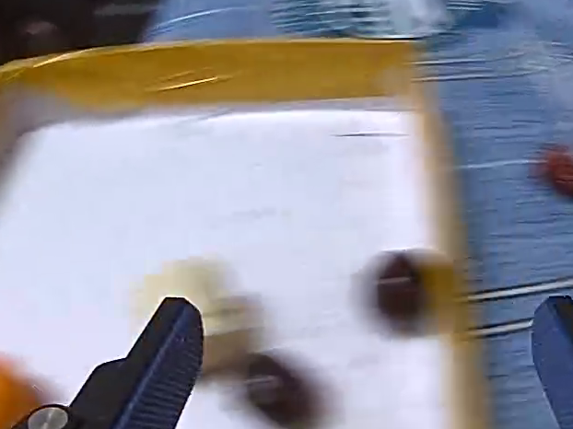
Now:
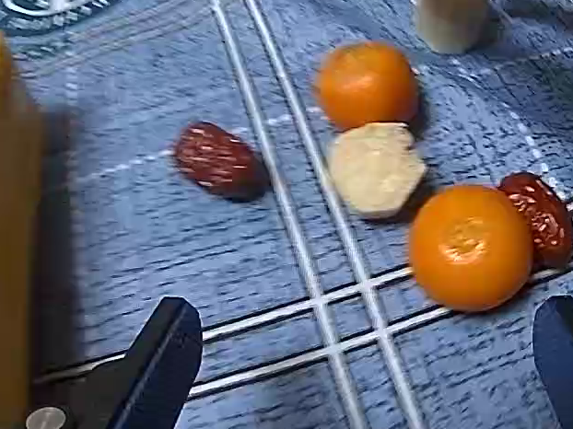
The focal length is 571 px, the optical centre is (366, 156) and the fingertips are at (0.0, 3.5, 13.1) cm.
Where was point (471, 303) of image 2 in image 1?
out of view
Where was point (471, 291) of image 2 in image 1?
out of view
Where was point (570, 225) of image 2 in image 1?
out of view
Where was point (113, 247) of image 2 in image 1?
[484, 218]
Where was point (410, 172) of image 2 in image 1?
out of view
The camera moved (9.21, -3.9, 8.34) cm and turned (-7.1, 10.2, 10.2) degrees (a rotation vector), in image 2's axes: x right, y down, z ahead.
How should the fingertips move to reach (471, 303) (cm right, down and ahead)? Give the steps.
Same point in image 1: out of view, so can't triangulate
Depth by eye: about 14.8 cm
Right of the camera: about 2.8 cm
Down from the camera: about 4.0 cm
From the fingertips = (right, down, depth) - fingertips = (2.8, 4.0, 14.8) - (0.0, 3.5, 13.1) = (2.8, 0.5, 1.7) cm
Between the fingers? no
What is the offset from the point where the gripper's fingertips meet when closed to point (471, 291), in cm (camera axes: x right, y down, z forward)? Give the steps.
Same point in image 1: out of view, so can't triangulate
Depth by eye: about 14.6 cm
Right of the camera: about 2.8 cm
Down from the camera: about 3.6 cm
From the fingertips = (right, down, depth) - fingertips = (2.8, 3.6, 14.6) - (0.0, 3.5, 13.1) = (2.8, 0.1, 1.5) cm
Between the fingers? maybe
